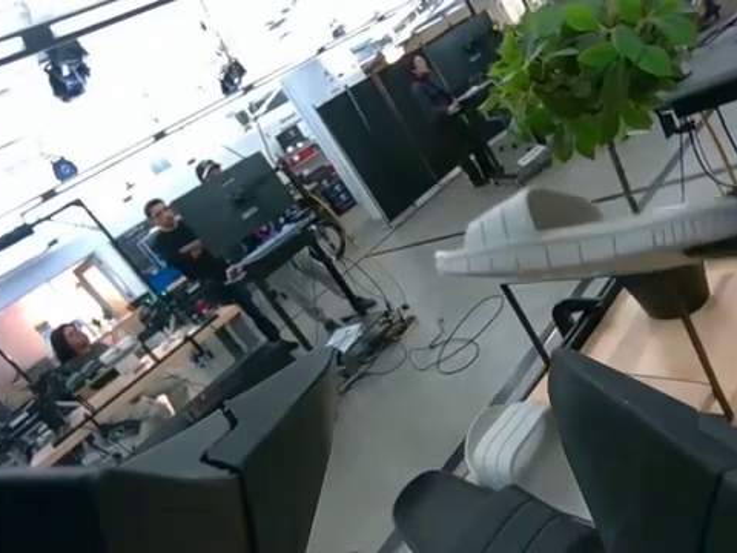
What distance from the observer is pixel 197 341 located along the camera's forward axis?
2.801 meters

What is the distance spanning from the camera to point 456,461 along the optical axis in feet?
6.485

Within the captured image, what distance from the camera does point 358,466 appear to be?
7.775ft

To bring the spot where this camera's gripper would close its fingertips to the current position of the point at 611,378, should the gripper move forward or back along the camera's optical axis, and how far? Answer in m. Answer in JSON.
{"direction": "back", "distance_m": 0.025}

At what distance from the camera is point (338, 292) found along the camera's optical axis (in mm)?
3844

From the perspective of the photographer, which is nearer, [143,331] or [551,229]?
[551,229]

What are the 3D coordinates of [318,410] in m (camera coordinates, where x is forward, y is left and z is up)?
(0.089, 0.009, -0.024)

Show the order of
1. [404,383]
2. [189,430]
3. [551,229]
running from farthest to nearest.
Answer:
[404,383]
[551,229]
[189,430]

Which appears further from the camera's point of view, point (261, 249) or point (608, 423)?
point (261, 249)

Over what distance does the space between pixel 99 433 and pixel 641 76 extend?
113.18 inches

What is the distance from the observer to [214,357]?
10.891ft

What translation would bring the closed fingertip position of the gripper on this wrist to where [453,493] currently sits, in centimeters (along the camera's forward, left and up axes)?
(37.7, -6.8, -19.5)

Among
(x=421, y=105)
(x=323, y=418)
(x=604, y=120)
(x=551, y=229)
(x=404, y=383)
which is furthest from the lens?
(x=421, y=105)

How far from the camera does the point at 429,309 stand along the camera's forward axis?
348.9cm

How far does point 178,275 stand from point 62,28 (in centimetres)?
142.3

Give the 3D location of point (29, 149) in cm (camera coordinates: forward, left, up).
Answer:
(355.2, 232.4, 87.2)

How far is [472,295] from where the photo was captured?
10.671ft

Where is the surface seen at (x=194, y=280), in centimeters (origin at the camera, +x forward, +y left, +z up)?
(320.2, 109.1, -2.5)

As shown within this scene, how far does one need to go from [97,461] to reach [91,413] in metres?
0.285

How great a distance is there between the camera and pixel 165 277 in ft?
10.426

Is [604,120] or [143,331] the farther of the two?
[143,331]

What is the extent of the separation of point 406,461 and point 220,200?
6.155 feet

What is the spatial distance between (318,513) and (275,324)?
60.82 inches

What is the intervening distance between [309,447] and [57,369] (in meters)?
3.355

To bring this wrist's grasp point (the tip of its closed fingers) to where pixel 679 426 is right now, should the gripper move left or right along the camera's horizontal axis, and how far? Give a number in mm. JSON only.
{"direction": "right", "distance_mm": 26}

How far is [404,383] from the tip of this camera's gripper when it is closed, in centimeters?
276.8

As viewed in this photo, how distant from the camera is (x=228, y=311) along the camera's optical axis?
2983mm
